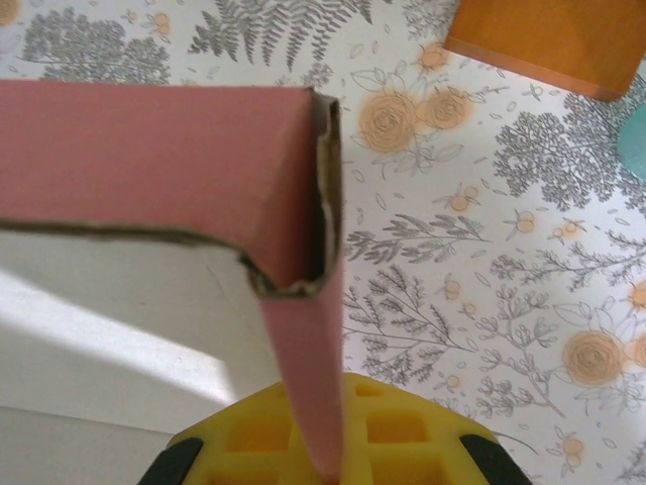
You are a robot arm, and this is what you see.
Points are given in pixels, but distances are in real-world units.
1. How far apart, point to point, are the point at column 456, row 279 and the point at column 356, row 425? No need to be exact.
23cm.
2. camera to the point at column 569, row 46 distance pls
No need to be exact.
25cm.
3. In this picture, how far from the camera is the point at column 544, row 170? No need to be exact.
27cm.
4. Can you tell me which is farther away, the point at column 356, row 425 or the point at column 456, row 279?
The point at column 456, row 279.
5. If I drew a straight line from the point at column 352, row 360 to the point at column 544, row 170, how long would it be? No need to be exact.
19cm.
6. Could you estimate how far the point at column 608, row 354 is from the camera? No need to be exact.
27cm.
7. Find the distance between the point at column 421, row 327 and the camera. No need to be exact.
29cm.
8. What's the depth to the point at column 352, row 360? No need to be exact.
30cm.
